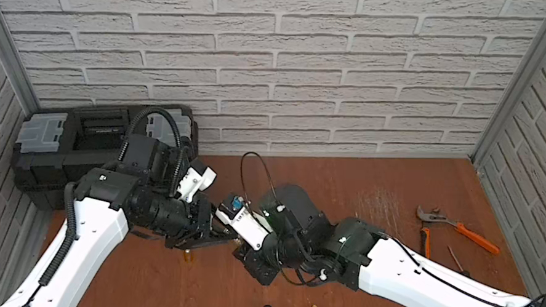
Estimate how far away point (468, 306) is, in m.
0.480
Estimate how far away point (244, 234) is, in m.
0.687
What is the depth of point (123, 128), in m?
1.024
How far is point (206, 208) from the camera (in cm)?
69.9
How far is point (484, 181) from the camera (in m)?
1.248
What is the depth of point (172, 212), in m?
0.663
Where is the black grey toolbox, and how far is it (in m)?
(80, 139), 1.026 m
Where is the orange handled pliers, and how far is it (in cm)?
(428, 219), 109.2 cm
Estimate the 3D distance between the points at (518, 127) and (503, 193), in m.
0.174
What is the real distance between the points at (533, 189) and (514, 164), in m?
0.101
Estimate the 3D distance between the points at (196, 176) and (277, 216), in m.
0.195
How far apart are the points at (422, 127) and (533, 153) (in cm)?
26.8
